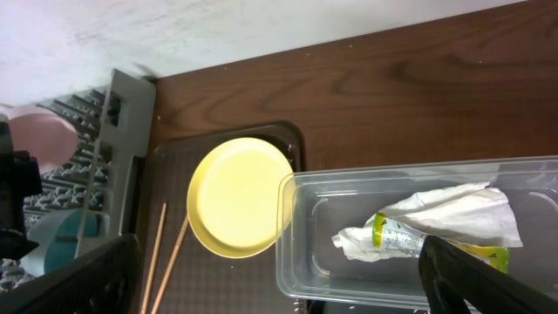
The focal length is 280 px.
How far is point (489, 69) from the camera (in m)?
0.383
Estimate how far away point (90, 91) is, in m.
0.538
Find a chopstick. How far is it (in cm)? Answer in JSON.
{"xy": [163, 213], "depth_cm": 49.3}
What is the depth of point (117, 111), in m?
0.505
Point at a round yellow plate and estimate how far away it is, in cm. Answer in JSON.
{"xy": [242, 169], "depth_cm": 46.5}
